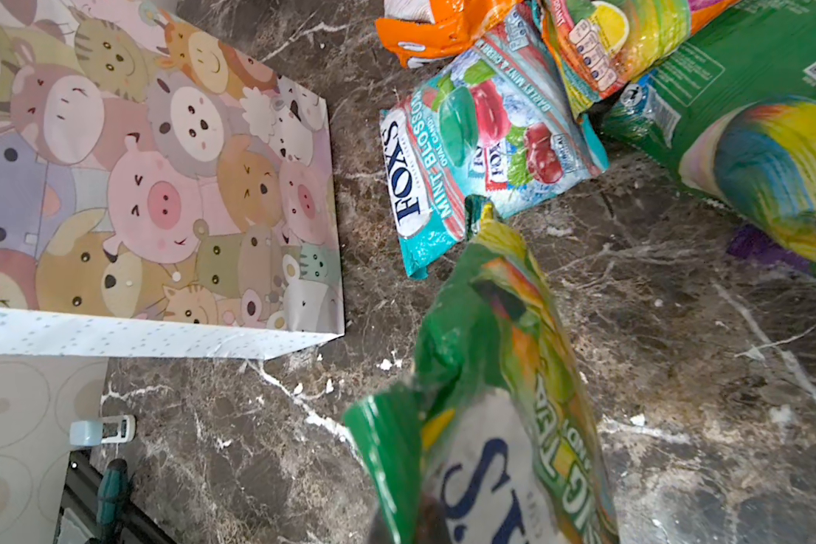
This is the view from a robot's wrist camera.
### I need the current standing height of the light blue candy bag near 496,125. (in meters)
0.043 m.

